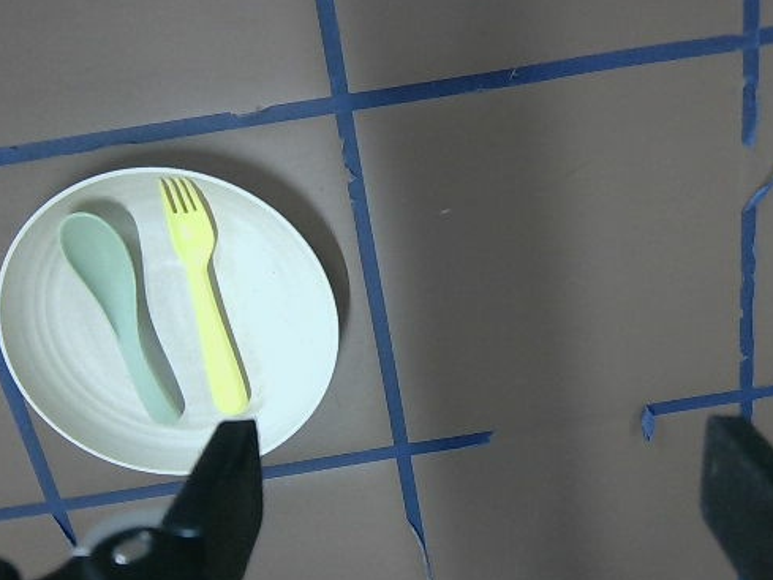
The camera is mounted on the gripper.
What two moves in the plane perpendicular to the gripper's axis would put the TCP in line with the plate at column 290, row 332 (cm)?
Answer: 10.4 to the left / 7.1 down
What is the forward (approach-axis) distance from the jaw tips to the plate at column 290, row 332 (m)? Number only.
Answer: 0.293
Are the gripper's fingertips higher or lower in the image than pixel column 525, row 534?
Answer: higher
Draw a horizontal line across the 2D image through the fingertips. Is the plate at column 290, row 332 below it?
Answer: no
